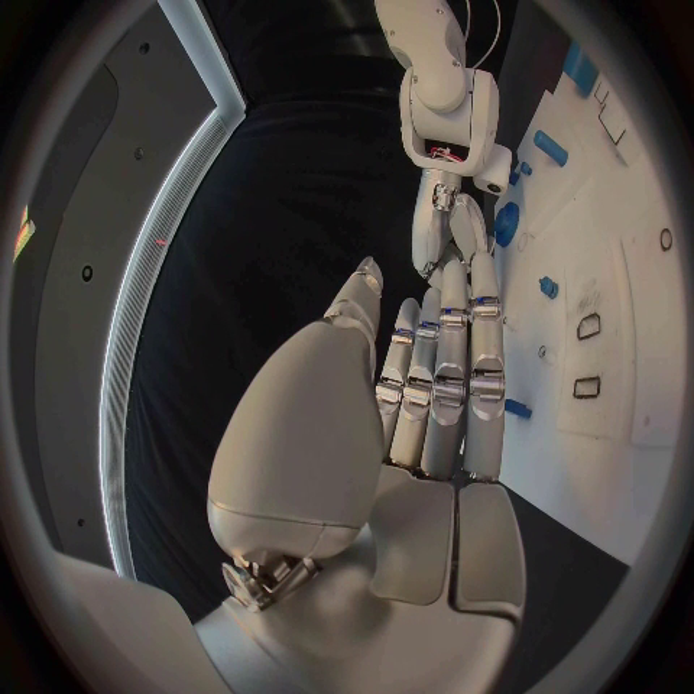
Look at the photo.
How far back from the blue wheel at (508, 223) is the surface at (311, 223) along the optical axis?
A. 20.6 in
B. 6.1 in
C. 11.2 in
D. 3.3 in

A.

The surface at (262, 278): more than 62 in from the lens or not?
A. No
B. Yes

A.

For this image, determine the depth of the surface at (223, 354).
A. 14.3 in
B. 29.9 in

B.

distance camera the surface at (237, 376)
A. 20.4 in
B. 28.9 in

B.

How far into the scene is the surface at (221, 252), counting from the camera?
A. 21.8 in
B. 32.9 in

B.

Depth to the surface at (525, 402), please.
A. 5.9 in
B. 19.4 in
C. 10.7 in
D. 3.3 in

A.

